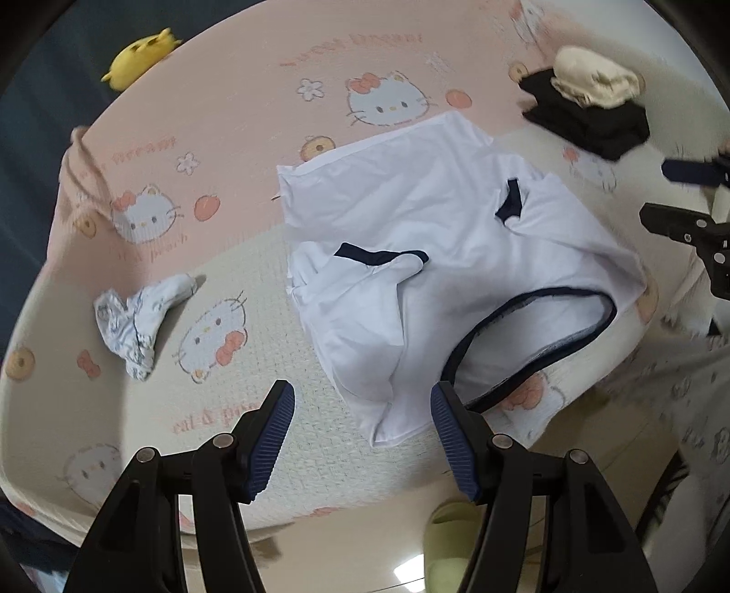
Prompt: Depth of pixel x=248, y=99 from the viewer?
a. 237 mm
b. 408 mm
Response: b

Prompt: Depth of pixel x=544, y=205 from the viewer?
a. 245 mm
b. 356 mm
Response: a

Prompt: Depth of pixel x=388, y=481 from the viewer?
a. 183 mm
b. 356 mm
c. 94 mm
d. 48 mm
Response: a

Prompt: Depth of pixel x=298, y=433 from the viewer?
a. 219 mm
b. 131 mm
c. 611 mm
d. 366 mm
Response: a

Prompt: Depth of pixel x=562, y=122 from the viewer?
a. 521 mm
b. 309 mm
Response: b

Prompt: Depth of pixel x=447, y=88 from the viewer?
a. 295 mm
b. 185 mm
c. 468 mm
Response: c

